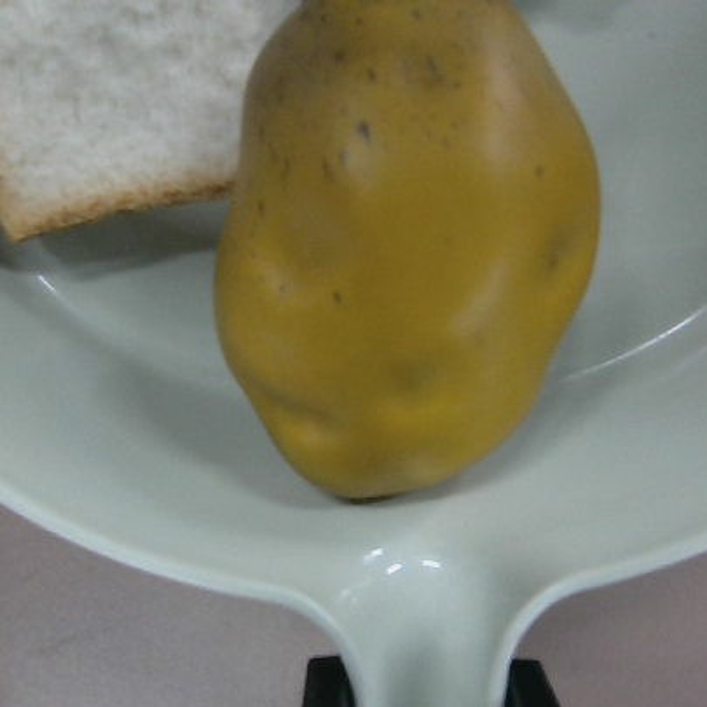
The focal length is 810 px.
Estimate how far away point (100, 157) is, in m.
0.153
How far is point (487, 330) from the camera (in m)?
0.128
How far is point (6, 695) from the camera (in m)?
0.222
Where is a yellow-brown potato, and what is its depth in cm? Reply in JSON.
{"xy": [407, 248], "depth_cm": 12.1}
